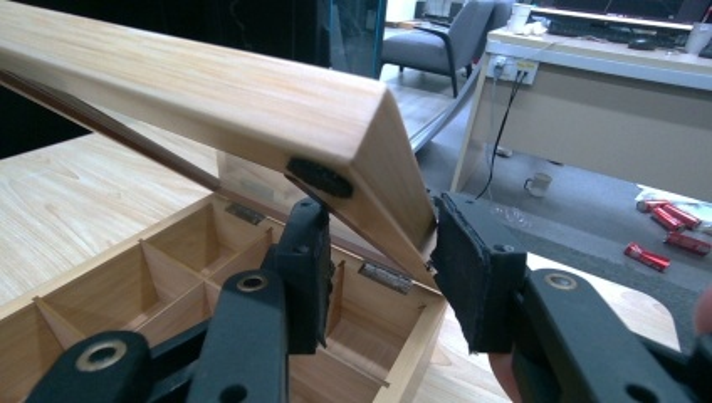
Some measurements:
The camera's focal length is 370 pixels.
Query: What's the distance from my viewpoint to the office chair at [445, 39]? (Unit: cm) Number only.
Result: 262.7
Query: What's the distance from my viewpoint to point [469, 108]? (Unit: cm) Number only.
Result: 264.8
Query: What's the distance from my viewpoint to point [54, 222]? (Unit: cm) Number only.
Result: 40.9
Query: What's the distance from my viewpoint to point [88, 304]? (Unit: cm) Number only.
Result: 25.4
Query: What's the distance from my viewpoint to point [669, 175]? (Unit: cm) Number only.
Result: 129.5
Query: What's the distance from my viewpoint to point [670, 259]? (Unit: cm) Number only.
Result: 150.5
